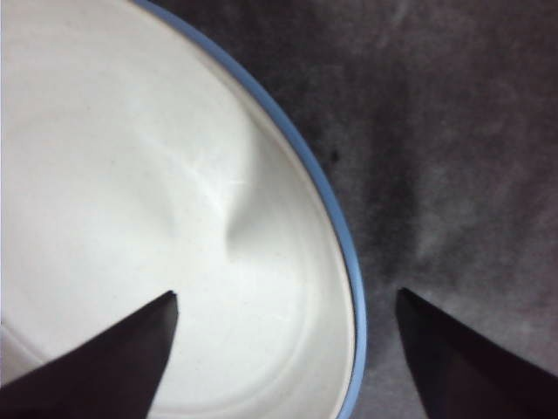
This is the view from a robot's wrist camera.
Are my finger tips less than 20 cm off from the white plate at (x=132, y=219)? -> yep
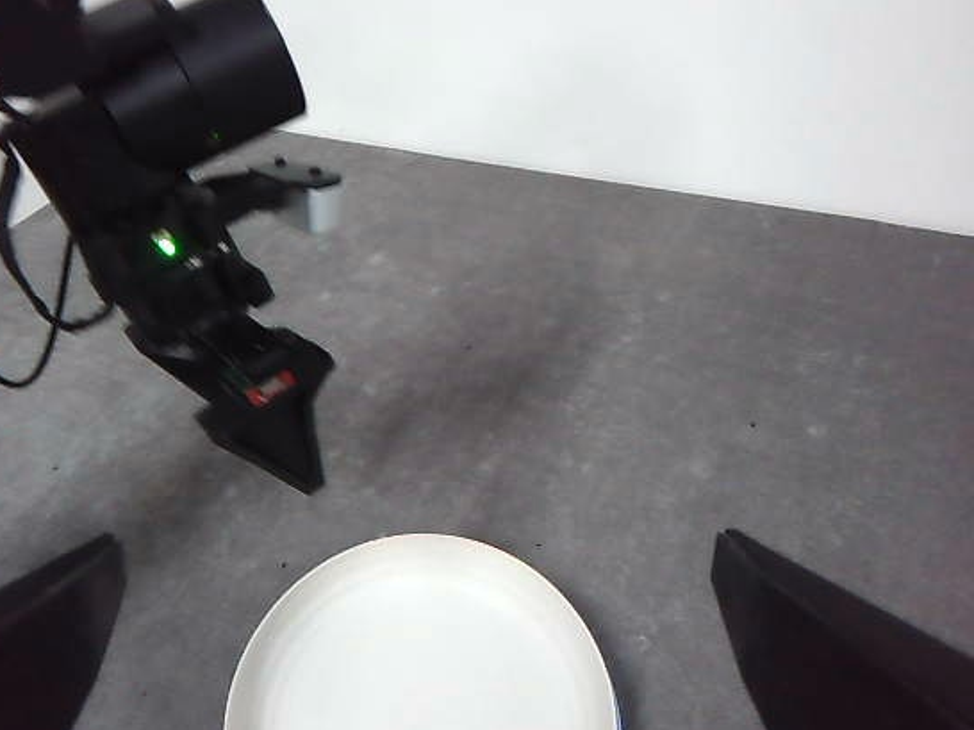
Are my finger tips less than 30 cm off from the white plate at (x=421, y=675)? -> nope
